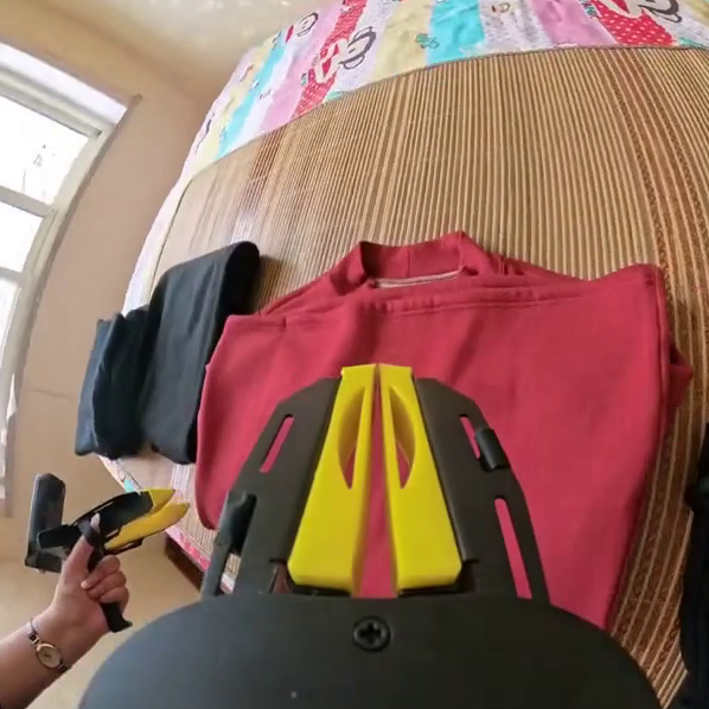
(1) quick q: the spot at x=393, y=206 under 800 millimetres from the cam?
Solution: yes
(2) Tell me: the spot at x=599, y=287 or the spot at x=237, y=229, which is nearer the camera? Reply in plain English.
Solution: The spot at x=599, y=287, it seems.
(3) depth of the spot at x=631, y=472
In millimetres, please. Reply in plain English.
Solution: Roughly 167 millimetres from the viewpoint.
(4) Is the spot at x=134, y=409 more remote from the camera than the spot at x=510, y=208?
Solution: yes
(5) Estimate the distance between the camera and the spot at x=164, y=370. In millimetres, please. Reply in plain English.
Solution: 550 millimetres from the camera.
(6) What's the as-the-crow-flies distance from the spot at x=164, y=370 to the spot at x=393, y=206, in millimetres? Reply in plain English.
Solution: Close to 473 millimetres.
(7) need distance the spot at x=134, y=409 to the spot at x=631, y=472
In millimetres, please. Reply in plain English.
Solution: Around 785 millimetres.
